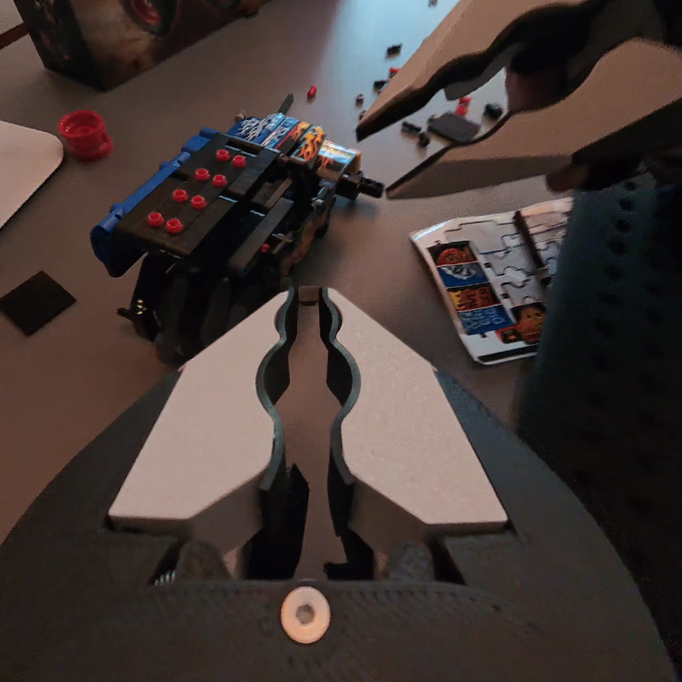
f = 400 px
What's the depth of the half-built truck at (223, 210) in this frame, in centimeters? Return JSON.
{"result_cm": 15}
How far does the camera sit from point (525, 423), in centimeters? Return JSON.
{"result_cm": 21}
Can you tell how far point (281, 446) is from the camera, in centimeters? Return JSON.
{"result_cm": 8}
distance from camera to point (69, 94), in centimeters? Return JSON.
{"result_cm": 31}
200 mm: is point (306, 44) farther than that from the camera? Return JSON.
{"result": true}
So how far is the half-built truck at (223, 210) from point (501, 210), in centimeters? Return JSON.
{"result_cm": 22}
